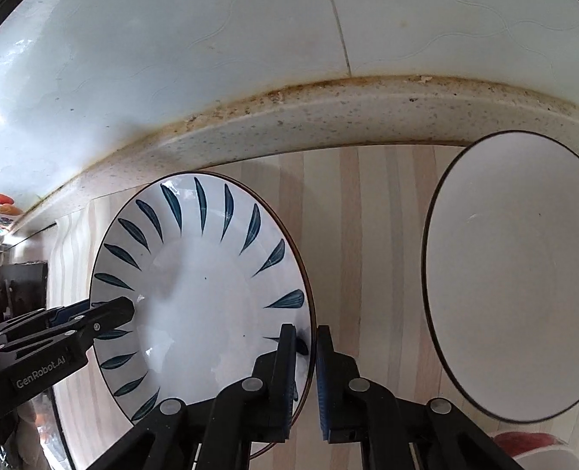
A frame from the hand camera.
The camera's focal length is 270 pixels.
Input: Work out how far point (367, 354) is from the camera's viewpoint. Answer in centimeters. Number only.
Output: 13
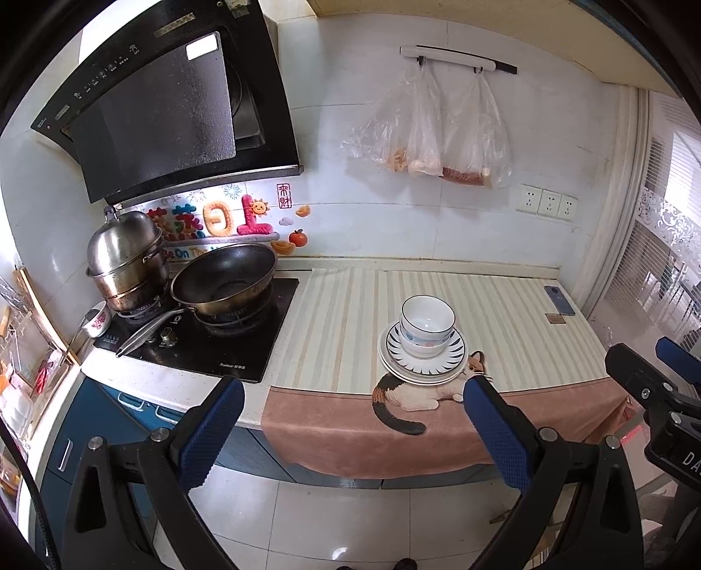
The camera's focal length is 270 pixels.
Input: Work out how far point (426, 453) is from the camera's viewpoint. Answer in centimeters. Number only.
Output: 50
